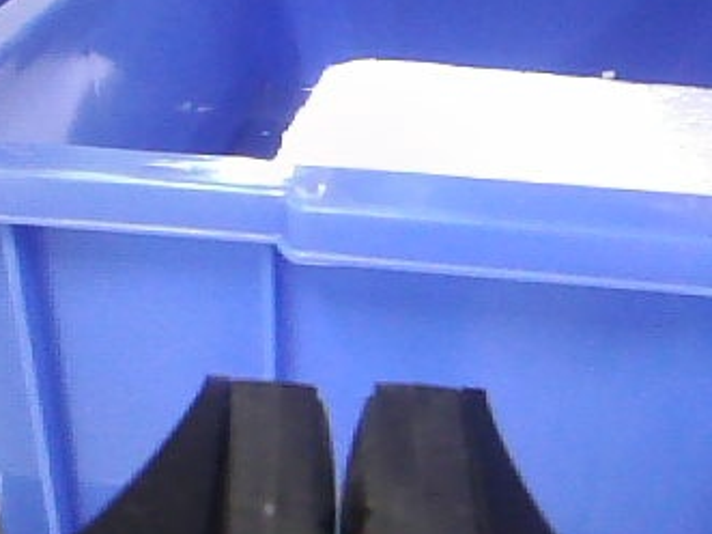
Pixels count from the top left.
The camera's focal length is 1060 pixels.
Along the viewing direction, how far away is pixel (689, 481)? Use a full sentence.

From the viewpoint of this photo, pixel (689, 481) is 29.4 cm away.

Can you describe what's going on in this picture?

Two dark gripper fingers reach in from the bottom edge, in front of the side of a blue bin. Inside the bin, behind its rim, there is a bright white object with a flat-looking surface. The picture is a bit blurry and the white area looks overexposed.

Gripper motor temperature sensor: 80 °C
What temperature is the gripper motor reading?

80 °C

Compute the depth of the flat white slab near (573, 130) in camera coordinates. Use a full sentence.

The flat white slab near (573, 130) is at a depth of 49.8 cm.

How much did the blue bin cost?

The photo can't tell me that.

